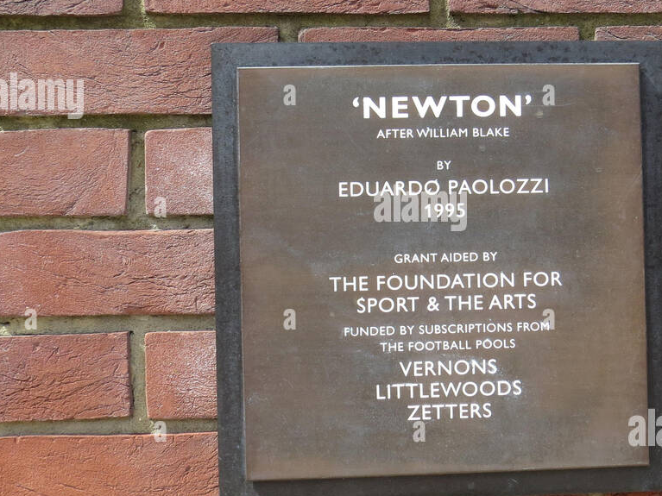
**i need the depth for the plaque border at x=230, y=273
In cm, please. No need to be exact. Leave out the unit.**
64

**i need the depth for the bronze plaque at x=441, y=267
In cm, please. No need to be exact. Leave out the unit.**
64

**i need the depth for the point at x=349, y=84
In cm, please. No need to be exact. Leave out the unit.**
64

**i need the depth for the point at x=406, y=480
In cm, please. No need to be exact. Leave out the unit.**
64

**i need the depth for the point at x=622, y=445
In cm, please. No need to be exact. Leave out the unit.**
64

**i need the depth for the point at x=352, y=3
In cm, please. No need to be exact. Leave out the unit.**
65

